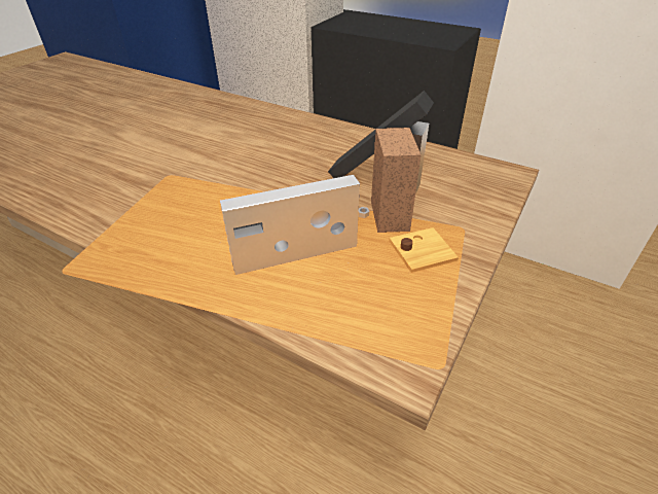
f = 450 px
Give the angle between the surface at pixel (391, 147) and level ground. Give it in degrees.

0 deg

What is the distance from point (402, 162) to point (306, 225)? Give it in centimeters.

18 cm

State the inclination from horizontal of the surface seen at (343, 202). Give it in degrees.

90 deg

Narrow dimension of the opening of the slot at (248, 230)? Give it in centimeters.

2 cm

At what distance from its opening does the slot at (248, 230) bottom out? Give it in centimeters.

2 cm

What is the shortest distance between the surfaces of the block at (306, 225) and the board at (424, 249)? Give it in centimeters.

6 cm

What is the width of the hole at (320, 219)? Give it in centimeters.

3 cm

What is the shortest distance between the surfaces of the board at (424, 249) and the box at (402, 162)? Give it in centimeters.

1 cm

